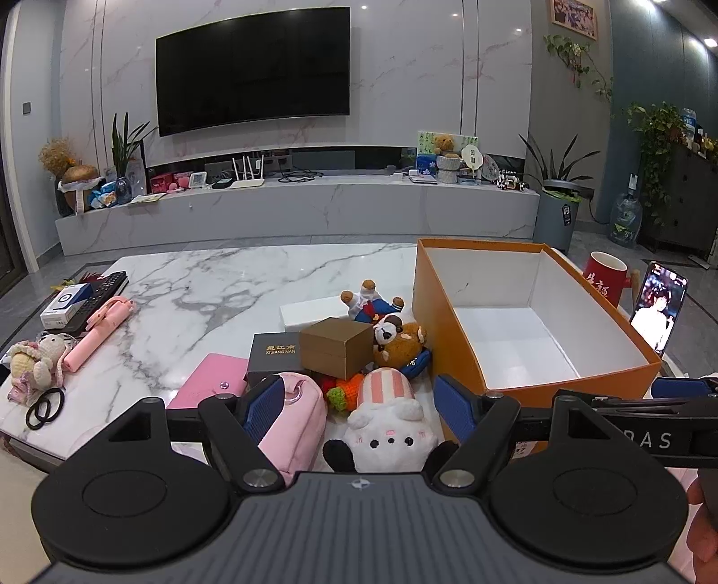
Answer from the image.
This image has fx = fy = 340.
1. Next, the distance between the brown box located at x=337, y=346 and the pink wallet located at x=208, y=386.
6.4 inches
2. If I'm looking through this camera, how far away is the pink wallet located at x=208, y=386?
13.6 inches
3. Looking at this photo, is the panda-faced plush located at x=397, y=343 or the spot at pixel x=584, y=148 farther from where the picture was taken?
the spot at pixel x=584, y=148
